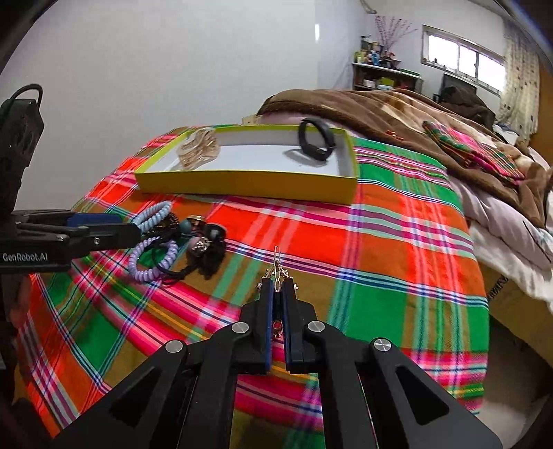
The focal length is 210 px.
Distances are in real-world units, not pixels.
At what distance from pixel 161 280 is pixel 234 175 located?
12.3 centimetres

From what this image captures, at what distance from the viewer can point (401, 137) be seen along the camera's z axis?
17.69 inches

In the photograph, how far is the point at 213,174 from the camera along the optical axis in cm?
21.1

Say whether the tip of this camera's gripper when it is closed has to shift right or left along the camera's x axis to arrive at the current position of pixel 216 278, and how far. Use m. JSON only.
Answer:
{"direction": "left", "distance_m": 0.047}

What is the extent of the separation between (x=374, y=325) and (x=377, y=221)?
10.4 cm

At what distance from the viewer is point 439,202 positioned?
0.678 ft

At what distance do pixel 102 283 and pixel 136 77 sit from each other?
96.0 centimetres

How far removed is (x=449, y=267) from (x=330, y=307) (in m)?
0.121

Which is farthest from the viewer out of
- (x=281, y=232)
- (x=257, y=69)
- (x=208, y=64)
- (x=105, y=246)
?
(x=257, y=69)

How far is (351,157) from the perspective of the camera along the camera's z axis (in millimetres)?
235

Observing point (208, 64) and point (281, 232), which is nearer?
point (281, 232)

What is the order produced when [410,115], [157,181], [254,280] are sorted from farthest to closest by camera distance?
[410,115] → [157,181] → [254,280]

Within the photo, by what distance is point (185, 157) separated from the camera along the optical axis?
26.4cm

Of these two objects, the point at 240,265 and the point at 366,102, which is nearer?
the point at 240,265

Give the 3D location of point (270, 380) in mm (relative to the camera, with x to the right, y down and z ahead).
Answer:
(-2, 88, 104)

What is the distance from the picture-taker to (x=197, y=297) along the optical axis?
146 millimetres

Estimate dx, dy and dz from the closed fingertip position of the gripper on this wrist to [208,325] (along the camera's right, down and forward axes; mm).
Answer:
(-47, 27, 2)

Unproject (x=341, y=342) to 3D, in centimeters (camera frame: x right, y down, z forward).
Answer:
(2.4, 4.0, 6.7)

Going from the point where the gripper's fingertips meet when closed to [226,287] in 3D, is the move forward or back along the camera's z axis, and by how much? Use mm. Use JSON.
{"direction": "forward", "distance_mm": 23}

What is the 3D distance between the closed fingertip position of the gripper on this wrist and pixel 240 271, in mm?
43

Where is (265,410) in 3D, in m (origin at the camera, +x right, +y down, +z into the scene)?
(-0.005, 0.101, 0.089)

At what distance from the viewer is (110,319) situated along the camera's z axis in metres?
0.127

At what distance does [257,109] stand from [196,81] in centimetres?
46.7

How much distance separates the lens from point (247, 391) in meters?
0.099

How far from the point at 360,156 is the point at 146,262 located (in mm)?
304

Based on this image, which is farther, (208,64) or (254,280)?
(208,64)

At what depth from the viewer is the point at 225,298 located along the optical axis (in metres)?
0.145
